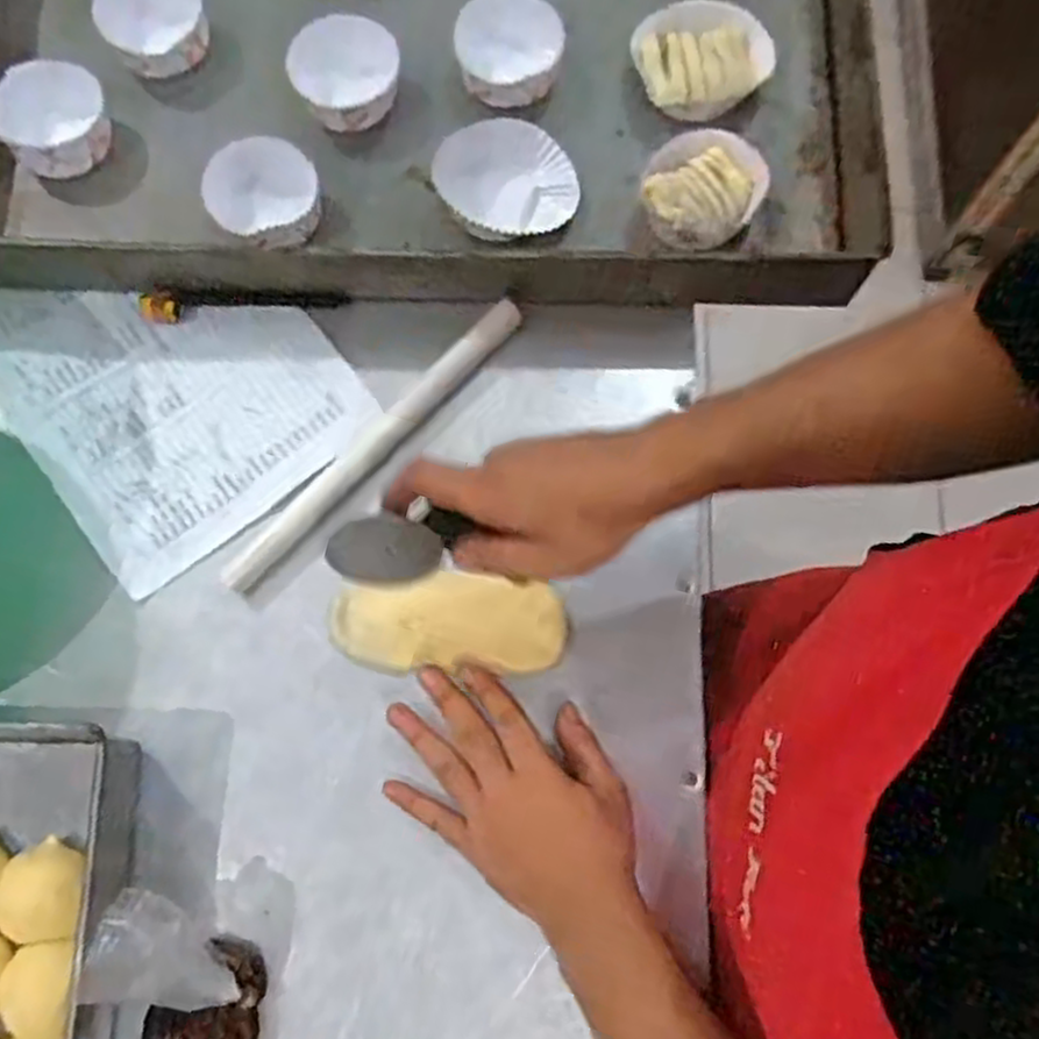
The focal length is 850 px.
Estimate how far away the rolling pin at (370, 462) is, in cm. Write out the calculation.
Edges: (229, 588), (518, 307)
Actual size parallel to the image plane ≈ 27.3 cm
Size in pixels = √((518 − 229)² + (588 − 307)²) = 403 px
Distance = focal length × actual size ÷ size in pixels = 850 × 27.3 ÷ 403 = 57.6 cm
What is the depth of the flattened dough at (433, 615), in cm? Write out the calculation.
Edges: (330, 620), (568, 623)
Actual size parallel to the image plane ≈ 15.2 cm
Size in pixels = √((568 − 330)² + (623 − 620)²) = 238 px
Distance = focal length × actual size ÷ size in pixels = 850 × 15.2 ÷ 238 = 54.3 cm
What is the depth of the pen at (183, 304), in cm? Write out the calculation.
Edges: (137, 305), (347, 305)
Actual size parallel to the image plane ≈ 14.8 cm
Size in pixels = 347 − 137 = 210 px
Distance = focal length × actual size ÷ size in pixels = 850 × 14.8 ÷ 210 = 59.9 cm
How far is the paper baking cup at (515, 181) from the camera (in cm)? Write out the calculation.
Edges: (430, 181), (578, 181)
Actual size parallel to the image plane ≈ 10.5 cm
Size in pixels = 578 − 430 = 148 px
Distance = focal length × actual size ÷ size in pixels = 850 × 10.5 ÷ 148 = 60.3 cm
